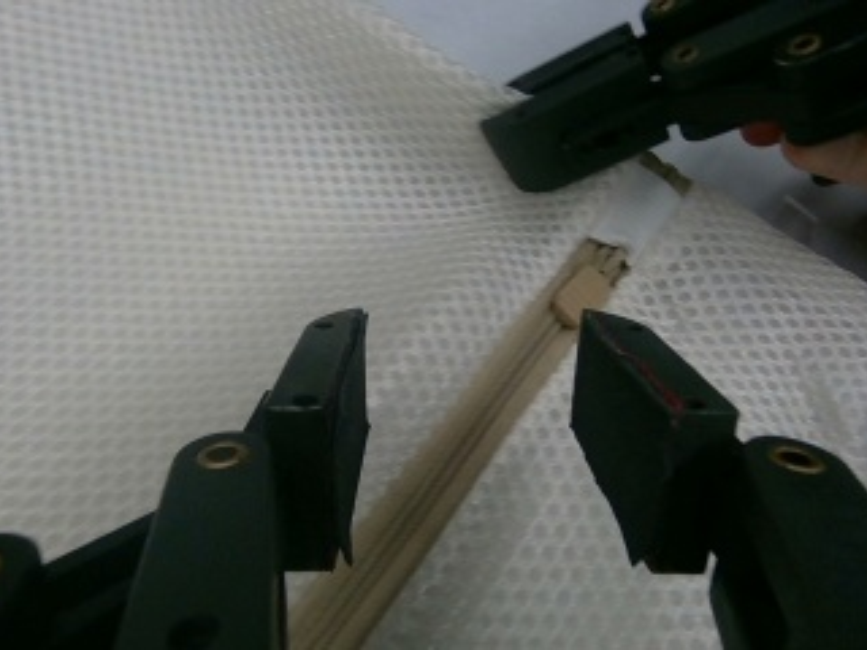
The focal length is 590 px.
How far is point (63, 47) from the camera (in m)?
0.175
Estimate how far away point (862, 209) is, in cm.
21.6
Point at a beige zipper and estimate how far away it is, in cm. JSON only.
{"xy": [345, 602], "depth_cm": 13.3}
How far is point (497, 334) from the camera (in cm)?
16.5
